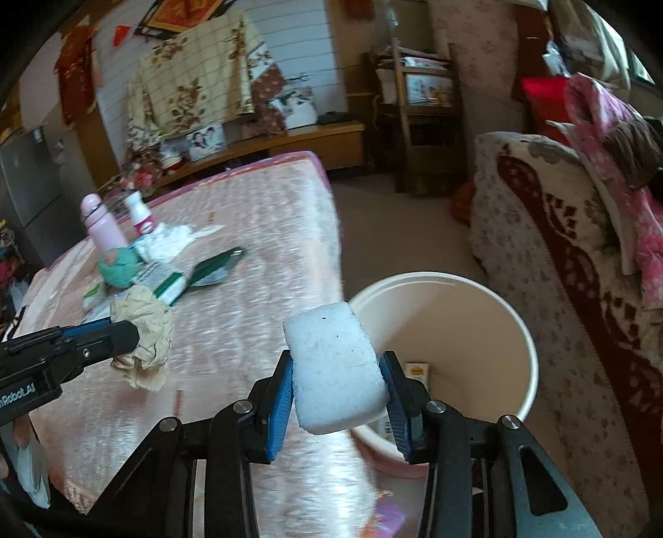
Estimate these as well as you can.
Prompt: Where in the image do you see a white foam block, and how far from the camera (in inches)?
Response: 334,366, 4.0 inches

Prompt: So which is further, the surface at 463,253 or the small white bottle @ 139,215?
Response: The surface at 463,253, I'd say.

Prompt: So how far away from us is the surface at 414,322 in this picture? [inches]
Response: Maybe 16.4 inches.

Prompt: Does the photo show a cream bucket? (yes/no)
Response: Yes.

